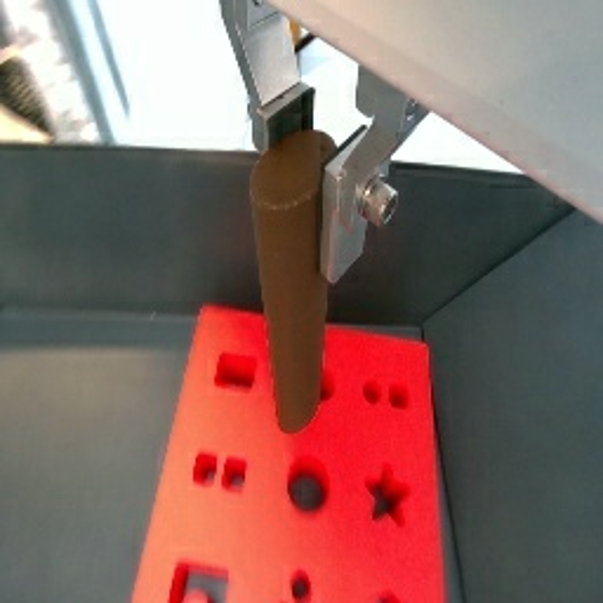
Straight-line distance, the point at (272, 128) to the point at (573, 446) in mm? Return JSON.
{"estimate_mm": 310}

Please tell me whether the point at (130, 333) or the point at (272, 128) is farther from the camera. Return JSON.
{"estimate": "point at (130, 333)"}

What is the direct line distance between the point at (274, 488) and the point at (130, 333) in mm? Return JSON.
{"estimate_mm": 218}

